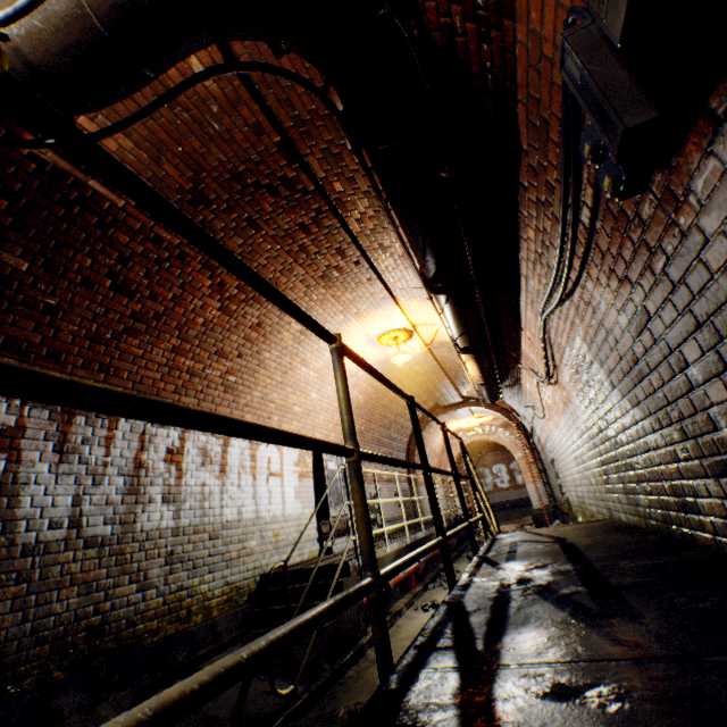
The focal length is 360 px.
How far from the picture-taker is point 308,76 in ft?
9.47

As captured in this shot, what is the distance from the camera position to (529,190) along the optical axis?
100 inches

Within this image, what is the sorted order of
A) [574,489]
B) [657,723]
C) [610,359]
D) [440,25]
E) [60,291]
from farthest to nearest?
[574,489] → [60,291] → [610,359] → [440,25] → [657,723]

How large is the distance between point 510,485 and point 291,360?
29791 millimetres

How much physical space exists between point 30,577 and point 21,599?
14 centimetres

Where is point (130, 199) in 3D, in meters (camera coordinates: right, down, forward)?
(-2.23, -1.57, 3.47)

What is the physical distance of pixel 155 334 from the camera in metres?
4.25

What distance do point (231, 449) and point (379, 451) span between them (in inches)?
250

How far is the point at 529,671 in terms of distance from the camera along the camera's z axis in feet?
3.32

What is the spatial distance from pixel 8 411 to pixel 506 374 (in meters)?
8.07

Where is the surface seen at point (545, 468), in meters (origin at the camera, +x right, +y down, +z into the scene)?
(5.75, 3.31, 11.46)

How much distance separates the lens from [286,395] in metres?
6.65

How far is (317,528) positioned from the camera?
6.86 meters

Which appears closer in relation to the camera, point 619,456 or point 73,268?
point 619,456

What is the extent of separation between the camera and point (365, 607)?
16.2 ft

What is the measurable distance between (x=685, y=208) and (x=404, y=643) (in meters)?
5.10

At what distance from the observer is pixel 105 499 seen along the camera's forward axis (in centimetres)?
356

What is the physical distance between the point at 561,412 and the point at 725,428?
385cm

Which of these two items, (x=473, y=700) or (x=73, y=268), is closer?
(x=473, y=700)

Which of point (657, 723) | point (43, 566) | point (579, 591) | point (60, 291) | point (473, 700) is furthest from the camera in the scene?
point (60, 291)

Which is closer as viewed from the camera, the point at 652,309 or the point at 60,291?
the point at 652,309

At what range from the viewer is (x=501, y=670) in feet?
3.44

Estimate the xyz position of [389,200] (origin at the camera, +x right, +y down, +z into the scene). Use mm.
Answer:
(191, -1220, 2721)
